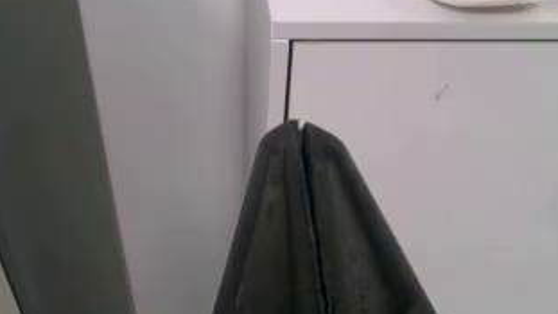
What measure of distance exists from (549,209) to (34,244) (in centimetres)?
32.3

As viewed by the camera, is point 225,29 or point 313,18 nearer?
point 313,18

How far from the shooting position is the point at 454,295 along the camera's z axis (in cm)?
38.9

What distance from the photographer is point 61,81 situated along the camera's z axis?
44.9cm

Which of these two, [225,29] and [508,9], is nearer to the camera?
[508,9]

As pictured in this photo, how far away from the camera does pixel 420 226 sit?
0.344 metres

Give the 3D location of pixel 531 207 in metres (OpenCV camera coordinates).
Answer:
(0.145, 0.029, 0.341)

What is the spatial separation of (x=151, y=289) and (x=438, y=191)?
0.513m

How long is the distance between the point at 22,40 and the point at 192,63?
203 mm

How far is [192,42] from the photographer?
0.534 m

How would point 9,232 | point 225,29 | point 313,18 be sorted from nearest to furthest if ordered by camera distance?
1. point 313,18
2. point 9,232
3. point 225,29

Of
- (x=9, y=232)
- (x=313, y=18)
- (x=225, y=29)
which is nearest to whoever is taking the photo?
(x=313, y=18)

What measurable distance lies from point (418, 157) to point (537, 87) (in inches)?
2.59

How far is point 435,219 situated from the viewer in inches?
13.46

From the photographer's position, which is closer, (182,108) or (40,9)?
(40,9)

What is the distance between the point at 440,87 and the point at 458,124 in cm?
2.6

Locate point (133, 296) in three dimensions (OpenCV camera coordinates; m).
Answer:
(-0.190, 0.183, 0.754)

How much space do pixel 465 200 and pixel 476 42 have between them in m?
0.100

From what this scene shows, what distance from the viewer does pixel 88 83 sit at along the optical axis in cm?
53.7

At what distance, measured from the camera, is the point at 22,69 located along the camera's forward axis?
1.189ft

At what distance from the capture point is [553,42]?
10.79 inches

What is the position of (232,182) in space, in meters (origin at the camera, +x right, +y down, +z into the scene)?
(-0.052, 0.028, 0.645)

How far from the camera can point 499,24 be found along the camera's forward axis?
26.6cm
